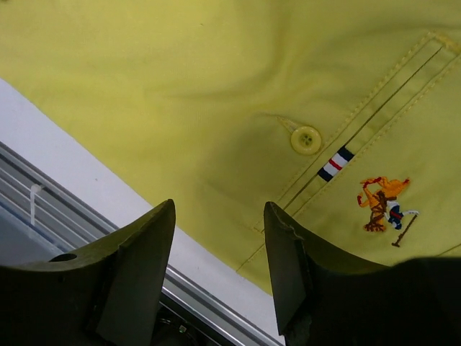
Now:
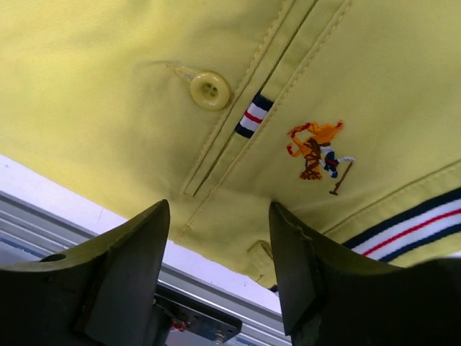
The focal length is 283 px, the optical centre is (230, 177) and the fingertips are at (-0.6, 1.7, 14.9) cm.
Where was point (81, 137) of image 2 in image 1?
[185, 164]
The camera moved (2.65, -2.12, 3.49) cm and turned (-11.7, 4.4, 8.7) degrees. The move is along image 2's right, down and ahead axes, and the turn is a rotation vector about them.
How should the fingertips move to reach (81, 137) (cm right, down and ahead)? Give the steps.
In image 1: (185, 164)
Lens distortion: small
Without the rotation = (185, 164) rotated by (11.7, -4.4, -8.7) degrees = (155, 113)
Shift in x = 155 - 81 = 74 px
Pixels from centre = 155 - 230 = -75 px
Depth = (focal length · move right - pixels from centre · move ahead) / shift = (283 · 2.65 - (-75) · 3.49) / 74 = (749.95 - (-261.75)) / 74 = 1011.7 / 74 = 13.7 cm
Right of the camera = (x - centre x) · depth / focal length = (81 - 230) · 13.7 / 283 = -7.2 cm
Down from the camera = (y - centre y) · depth / focal length = (137 - 177) · 13.7 / 283 = -1.9 cm
From the fingertips = (right, down, depth) - fingertips = (-7.2, -1.9, 13.7) - (-0.6, 1.7, 14.9) = (-6.6, -3.6, -1.2) cm
Between the fingers? no
